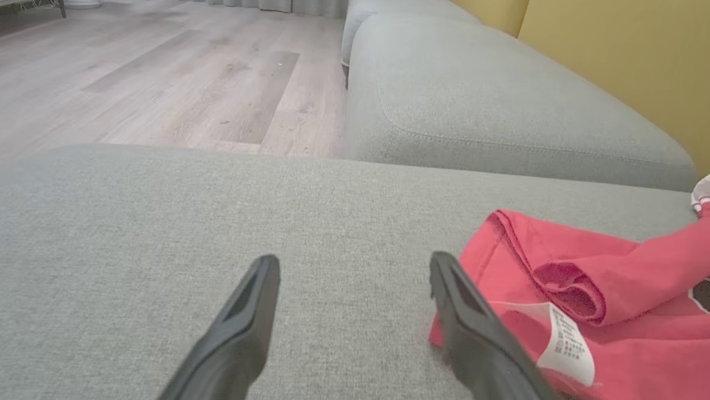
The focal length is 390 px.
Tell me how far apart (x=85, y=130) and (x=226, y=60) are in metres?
0.961

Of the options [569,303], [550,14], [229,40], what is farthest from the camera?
[229,40]

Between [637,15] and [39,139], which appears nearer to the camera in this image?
[637,15]

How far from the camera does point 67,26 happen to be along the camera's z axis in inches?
88.23

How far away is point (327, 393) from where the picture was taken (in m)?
0.170

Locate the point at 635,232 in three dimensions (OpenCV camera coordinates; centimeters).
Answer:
(23.0, 2.7, 31.3)

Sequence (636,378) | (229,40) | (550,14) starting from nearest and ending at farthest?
(636,378)
(550,14)
(229,40)

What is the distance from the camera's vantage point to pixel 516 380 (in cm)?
6.5

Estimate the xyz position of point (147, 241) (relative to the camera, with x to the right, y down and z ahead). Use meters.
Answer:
(-0.135, 0.027, 0.249)

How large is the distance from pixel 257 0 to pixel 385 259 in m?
3.740

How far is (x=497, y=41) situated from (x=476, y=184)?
0.939 metres

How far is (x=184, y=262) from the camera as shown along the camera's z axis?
23.4cm

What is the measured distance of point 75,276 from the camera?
0.217 m

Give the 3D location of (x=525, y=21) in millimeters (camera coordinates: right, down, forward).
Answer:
(619, -649, 1451)

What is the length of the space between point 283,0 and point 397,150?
11.005 ft

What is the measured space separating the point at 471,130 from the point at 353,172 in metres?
0.294

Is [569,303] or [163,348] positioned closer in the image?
[163,348]

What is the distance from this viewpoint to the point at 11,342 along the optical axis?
0.582ft

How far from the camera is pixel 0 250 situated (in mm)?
234

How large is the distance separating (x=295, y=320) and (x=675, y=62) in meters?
0.930

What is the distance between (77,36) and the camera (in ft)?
6.791

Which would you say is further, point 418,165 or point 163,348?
point 418,165

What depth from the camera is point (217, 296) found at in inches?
8.34
